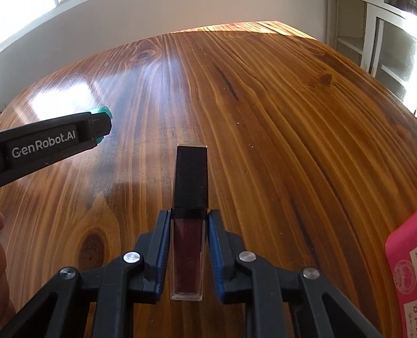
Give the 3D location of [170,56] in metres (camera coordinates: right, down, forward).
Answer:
(-0.076, -0.235, 0.398)

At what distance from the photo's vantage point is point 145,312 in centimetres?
11.7

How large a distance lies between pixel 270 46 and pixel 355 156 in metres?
0.33

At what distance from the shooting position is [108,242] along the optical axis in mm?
153

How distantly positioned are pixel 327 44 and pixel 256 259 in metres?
1.55

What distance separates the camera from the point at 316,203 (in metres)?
0.16

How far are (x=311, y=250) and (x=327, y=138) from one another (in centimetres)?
12.4

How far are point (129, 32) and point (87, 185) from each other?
1095 mm

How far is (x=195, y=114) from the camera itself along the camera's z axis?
0.25 metres

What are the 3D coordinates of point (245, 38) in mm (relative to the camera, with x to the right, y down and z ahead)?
(97, -314, 441)

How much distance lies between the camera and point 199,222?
0.369 ft

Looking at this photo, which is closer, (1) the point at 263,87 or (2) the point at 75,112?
(1) the point at 263,87

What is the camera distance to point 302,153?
19.3 centimetres

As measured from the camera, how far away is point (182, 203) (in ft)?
0.38

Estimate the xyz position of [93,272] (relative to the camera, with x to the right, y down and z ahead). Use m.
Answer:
(-0.045, 0.042, 0.070)

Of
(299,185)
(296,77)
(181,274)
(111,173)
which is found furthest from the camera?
(296,77)

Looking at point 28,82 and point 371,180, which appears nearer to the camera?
point 371,180

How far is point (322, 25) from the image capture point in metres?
1.01

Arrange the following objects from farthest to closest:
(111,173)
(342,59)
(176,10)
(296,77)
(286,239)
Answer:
(176,10) > (342,59) > (296,77) > (111,173) > (286,239)

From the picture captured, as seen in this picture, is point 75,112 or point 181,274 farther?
point 75,112

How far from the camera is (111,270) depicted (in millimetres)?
67

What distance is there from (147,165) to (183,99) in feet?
0.38

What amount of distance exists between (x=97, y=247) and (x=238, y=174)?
13.6 cm
